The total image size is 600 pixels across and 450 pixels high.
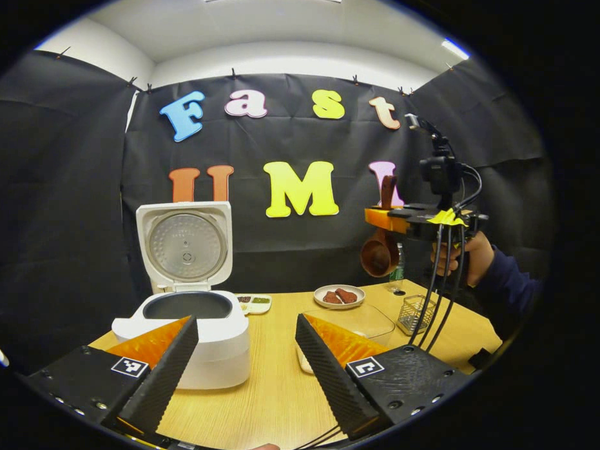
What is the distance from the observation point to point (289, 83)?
0.994 m

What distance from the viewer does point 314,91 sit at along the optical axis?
1.010 m

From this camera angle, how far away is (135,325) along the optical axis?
0.614 feet

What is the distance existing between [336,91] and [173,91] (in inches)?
41.08

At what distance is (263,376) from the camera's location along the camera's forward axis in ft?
1.004

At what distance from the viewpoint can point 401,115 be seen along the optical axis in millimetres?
1076

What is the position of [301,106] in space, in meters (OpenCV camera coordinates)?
(0.051, -0.766, 0.998)

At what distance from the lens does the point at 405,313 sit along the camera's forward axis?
22.14 inches

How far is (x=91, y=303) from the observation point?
0.475 m

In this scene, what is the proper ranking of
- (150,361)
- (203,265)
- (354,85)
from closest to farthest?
1. (150,361)
2. (203,265)
3. (354,85)

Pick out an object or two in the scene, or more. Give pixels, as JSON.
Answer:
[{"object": "table", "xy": [269, 394]}]

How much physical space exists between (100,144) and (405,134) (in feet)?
5.703

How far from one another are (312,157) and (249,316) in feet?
2.831

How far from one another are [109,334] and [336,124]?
1426 mm

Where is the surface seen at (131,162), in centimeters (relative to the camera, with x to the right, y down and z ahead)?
(-88.5, -40.7, 78.5)

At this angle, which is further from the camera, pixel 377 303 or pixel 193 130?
pixel 193 130

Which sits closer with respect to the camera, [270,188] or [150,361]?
[150,361]

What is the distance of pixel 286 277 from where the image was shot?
941 mm
